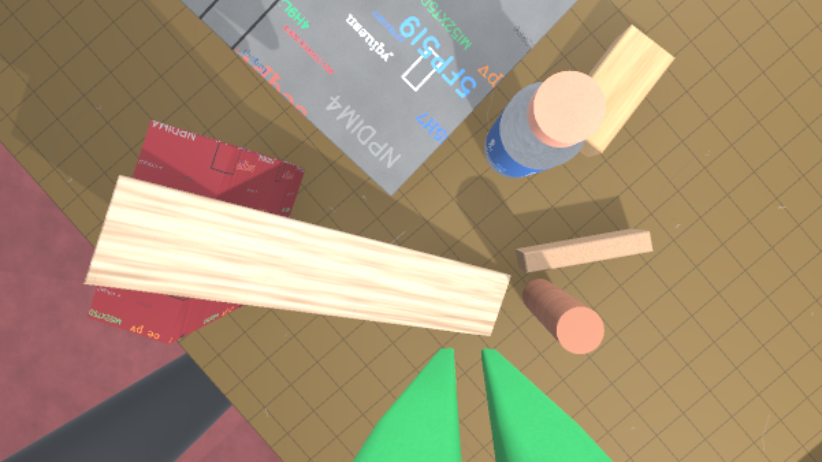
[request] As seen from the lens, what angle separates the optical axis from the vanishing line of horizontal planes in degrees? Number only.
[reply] 86
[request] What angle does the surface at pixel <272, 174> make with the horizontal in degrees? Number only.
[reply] 90
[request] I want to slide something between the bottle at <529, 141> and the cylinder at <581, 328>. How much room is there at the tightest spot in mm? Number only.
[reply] 72
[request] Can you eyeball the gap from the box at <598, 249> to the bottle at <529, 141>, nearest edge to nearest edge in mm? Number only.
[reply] 49
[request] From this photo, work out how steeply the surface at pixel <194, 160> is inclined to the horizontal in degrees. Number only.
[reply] 0
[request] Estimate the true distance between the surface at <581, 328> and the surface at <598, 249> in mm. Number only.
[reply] 72
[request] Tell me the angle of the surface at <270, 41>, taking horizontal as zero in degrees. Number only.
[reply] 12
